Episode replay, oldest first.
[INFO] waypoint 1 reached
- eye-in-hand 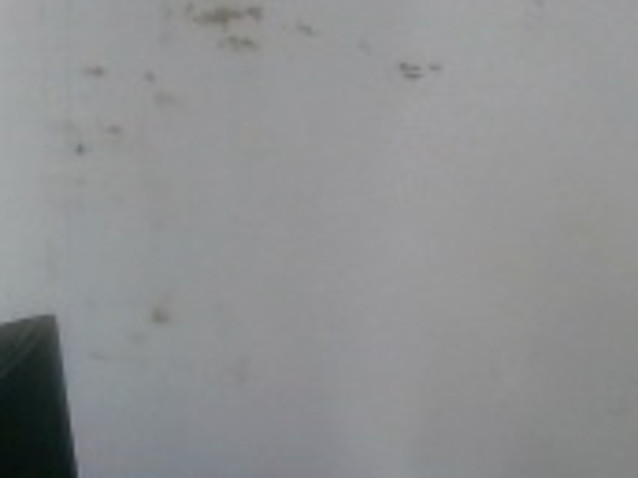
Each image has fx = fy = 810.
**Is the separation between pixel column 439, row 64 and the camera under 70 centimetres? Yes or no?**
yes

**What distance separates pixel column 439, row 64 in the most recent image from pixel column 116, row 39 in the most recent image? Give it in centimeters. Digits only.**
12.8

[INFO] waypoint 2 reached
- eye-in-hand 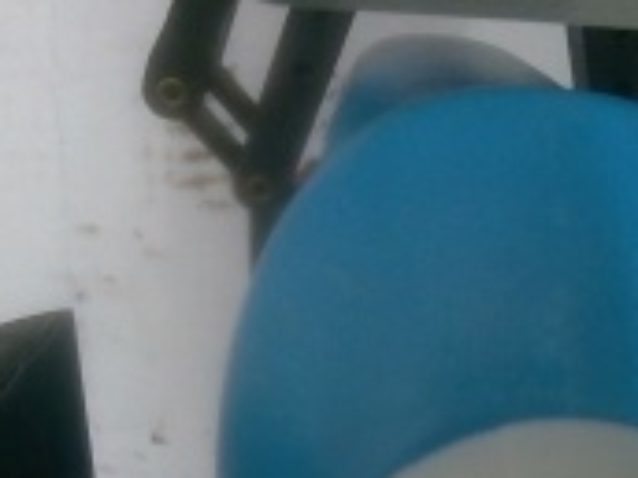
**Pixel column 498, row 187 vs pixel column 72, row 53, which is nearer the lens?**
pixel column 498, row 187

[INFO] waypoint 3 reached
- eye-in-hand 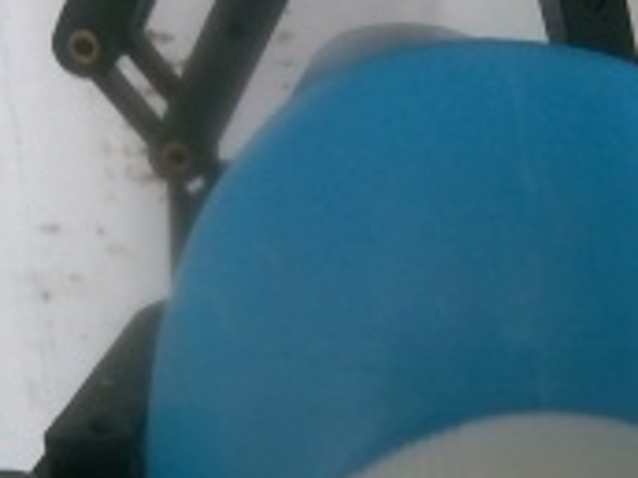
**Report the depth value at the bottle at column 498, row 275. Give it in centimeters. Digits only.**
7.0

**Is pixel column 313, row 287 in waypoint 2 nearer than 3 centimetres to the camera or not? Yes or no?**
no

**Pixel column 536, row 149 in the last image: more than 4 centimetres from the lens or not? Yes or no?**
yes

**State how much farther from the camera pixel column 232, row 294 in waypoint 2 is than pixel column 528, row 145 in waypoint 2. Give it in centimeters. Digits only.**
30.7

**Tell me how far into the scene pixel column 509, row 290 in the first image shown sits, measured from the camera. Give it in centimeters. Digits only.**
32.8

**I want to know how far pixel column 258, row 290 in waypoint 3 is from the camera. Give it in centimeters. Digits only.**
7.5

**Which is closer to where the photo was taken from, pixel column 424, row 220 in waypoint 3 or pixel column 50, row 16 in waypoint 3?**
pixel column 424, row 220 in waypoint 3

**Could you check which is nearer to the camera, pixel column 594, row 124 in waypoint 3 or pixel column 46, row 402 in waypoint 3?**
pixel column 594, row 124 in waypoint 3

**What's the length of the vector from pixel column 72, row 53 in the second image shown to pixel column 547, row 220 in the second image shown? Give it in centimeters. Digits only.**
32.8

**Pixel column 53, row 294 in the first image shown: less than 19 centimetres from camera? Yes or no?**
no

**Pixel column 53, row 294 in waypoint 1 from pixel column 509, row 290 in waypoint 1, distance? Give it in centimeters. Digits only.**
19.2

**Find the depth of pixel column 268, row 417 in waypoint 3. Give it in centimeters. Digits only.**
7.2

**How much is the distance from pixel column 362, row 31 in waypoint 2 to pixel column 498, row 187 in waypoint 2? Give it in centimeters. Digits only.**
28.6

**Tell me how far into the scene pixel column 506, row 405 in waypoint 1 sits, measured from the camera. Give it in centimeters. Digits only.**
33.5

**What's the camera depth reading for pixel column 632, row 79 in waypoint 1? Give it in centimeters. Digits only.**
31.2

